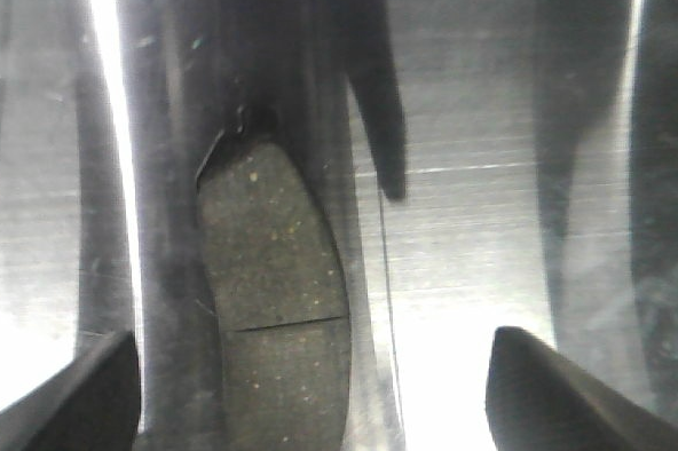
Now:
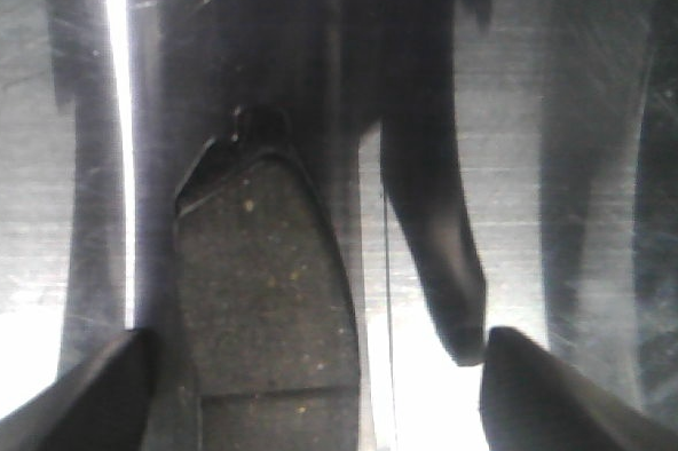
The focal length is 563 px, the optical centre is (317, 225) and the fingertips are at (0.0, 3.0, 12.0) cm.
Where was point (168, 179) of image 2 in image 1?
[190, 164]
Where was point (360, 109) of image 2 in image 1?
[338, 100]
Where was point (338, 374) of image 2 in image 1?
[331, 308]
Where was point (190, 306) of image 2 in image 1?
[213, 259]
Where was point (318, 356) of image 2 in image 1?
[314, 294]
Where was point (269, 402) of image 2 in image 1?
[278, 334]
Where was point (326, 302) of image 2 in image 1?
[318, 250]
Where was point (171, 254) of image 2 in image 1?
[192, 223]
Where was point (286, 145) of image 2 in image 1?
[279, 132]
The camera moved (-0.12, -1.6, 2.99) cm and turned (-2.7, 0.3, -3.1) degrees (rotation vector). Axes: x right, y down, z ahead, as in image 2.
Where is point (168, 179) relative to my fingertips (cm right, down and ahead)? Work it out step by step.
Match in image 1: (190, 164)
Lens distortion: small
With the camera's turn undone = (190, 164) rotated by (2.7, -0.3, 3.1) degrees = (190, 130)
Shift in y = 130 - 179 = -49 px
Pixels from centre = 130 - 225 = -95 px
Depth = (focal length * move down - pixels from centre * move ahead) / shift = (563 * (-1.6) - (-95) * 2.99) / (-49) = (-900.8 - (-284.05)) / (-49) = -616.75 / (-49) = 12.6 cm
Right of the camera = (x - centre x) * depth / focal length = (168 - 317) * 12.6 / 563 = -3.3 cm
Down from the camera = (y - centre y) * depth / focal length = (179 - 225) * 12.6 / 563 = -1.0 cm
Offset = (right, down, depth) - fingertips = (-3.3, -1.0, 12.6) - (0.0, 3.0, 12.0) = (-3.3, -4.0, 0.6) cm
Between the fingers? no
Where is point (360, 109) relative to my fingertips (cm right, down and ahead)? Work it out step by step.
Match in image 1: (338, 100)
Lens distortion: small
With the camera's turn undone = (338, 100) rotated by (2.7, -0.3, 3.1) degrees = (343, 73)
Shift in y = 73 - 109 = -36 px
Pixels from centre = 73 - 225 = -152 px
Depth = (focal length * move down - pixels from centre * move ahead) / shift = (563 * (-1.6) - (-152) * 2.99) / (-36) = (-900.8 - (-454.48)) / (-36) = -446.32 / (-36) = 12.4 cm
Right of the camera = (x - centre x) * depth / focal length = (360 - 317) * 12.4 / 563 = 0.9 cm
Down from the camera = (y - centre y) * depth / focal length = (109 - 225) * 12.4 / 563 = -2.6 cm
Offset = (right, down, depth) - fingertips = (0.9, -2.6, 12.4) - (0.0, 3.0, 12.0) = (0.9, -5.6, 0.4) cm
Between the fingers? no
